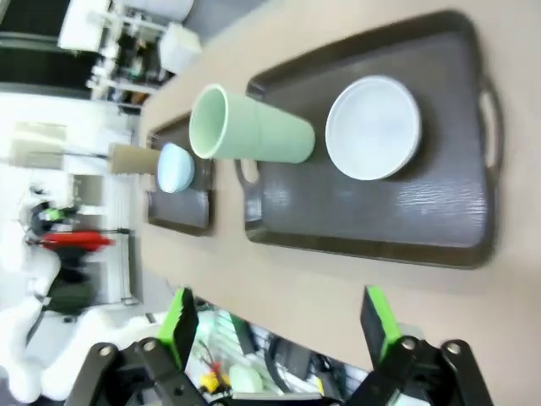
Prompt: Should the operator aim the camera further left or right to frame the white bowl near (373, 130) in the middle?
Response: Right.

Prompt: Would a gripper nudging the white bowl near (373, 130) straight to the image's vertical midline push it right or left?
Response: Left.

